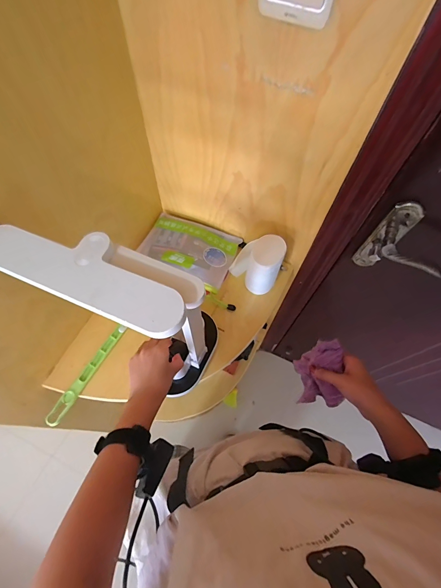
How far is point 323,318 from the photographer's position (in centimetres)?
151.2

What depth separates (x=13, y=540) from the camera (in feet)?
4.793

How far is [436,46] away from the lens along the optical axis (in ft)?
1.156

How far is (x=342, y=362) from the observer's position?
50.5 cm

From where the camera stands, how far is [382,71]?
1.218ft

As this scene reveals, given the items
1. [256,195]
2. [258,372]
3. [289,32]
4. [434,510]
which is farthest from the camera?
[258,372]

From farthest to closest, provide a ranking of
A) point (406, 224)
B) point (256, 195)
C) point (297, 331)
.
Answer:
point (297, 331) → point (256, 195) → point (406, 224)

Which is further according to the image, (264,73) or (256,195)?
(256,195)

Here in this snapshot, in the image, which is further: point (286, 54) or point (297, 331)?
point (297, 331)

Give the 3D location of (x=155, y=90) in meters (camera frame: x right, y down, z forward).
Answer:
(-0.112, -0.345, 0.521)

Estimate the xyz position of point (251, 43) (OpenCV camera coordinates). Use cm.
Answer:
(4.1, -32.9, 40.5)

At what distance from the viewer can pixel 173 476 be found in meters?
0.484

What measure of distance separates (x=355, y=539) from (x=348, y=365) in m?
0.296

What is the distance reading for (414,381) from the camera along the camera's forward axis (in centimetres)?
126.5

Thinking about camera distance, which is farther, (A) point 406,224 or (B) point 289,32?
(A) point 406,224

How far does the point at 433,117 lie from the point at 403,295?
38.66 inches

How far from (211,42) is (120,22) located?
143 millimetres

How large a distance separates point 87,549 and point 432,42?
2.096 feet

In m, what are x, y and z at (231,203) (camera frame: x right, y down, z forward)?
(0.024, -0.204, 0.689)

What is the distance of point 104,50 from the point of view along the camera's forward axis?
0.444m

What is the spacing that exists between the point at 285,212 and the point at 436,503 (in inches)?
20.52

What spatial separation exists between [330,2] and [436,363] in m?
1.279

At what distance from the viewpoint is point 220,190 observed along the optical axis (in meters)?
0.667
